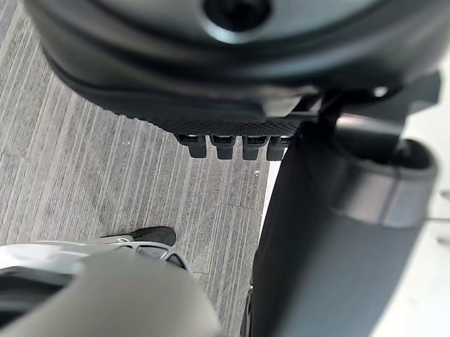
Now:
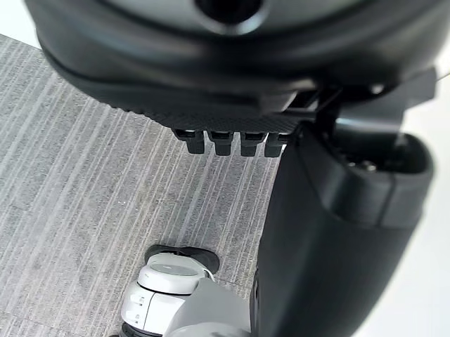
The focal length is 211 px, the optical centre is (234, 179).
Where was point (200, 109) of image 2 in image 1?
on the gripper
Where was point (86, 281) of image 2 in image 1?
[106, 219]
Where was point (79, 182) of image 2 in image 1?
[76, 124]
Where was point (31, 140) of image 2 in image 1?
[10, 81]
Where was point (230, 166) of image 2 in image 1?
hidden
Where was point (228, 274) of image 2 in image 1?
[232, 199]
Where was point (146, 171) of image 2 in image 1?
hidden
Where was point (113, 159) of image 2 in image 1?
hidden
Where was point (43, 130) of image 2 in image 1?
[22, 70]
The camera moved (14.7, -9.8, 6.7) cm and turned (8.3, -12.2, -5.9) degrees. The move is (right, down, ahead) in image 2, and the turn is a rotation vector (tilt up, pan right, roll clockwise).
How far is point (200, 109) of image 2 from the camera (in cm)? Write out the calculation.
In image 1: it moves with the camera, so can't triangulate
Estimated depth ≈ 6.1 cm
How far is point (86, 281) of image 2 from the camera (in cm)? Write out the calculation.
In image 1: (106, 219)
Lens distortion: small
With the camera's turn undone = (106, 219) rotated by (-8.3, 12.2, 5.9) degrees = (154, 236)
Parallax in x = 154 - 86 = 68 px
Pixels from centre = 154 - 234 = -80 px
Depth = (focal length × move right - pixels from centre × move ahead) / parallax = (211 × 14.7 - (-80) × 6.7) / 68 = (3101.7 - (-536)) / 68 = 3637.7 / 68 = 53.5 cm
